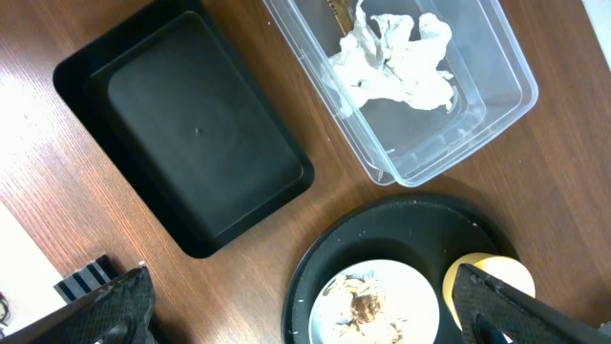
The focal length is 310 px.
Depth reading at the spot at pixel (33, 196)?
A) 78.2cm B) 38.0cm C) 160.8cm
B
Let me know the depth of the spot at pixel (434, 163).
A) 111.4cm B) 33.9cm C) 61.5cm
B
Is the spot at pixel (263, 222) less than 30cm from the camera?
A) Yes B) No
B
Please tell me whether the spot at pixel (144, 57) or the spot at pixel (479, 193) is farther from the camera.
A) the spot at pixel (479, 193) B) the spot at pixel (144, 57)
A
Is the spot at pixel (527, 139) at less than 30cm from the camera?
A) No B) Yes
A
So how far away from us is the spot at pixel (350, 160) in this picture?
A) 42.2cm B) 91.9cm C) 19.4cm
A
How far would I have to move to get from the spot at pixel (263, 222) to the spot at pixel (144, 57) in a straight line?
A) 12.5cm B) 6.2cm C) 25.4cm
C
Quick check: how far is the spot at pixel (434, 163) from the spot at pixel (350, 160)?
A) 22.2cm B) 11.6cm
B
